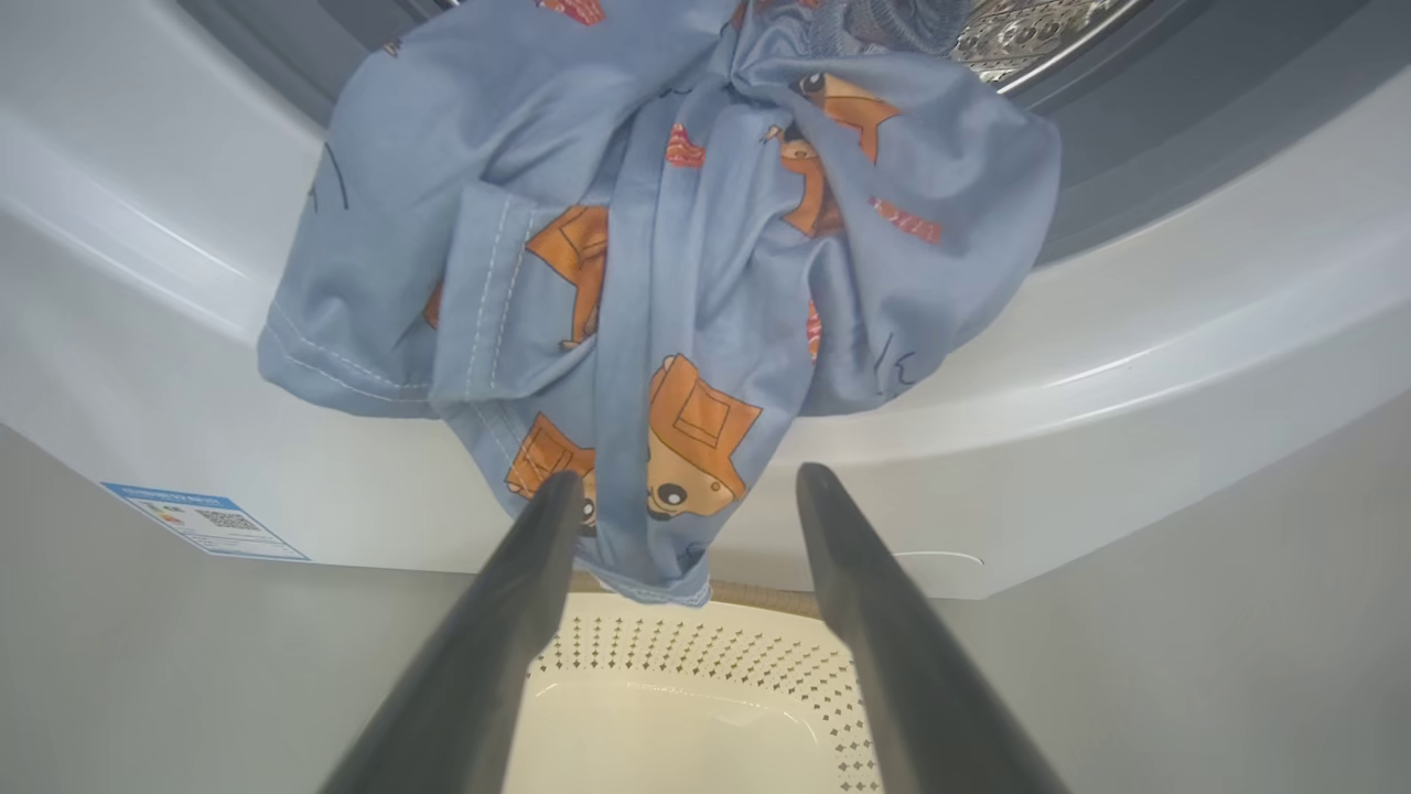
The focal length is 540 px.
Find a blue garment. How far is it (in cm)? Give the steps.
Location: (648, 205)
Opposite edges: (360, 68), (898, 394)
Size in the image = √((898 - 360)² + (394 - 68)²) = 629 px
Real size ≈ 16.8 cm
Depth = focal length · real size / size in the image = 540 · 16.8 / 629 = 14.4 cm
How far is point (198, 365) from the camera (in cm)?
18.5
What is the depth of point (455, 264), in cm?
13.6
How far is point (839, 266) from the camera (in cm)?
14.8
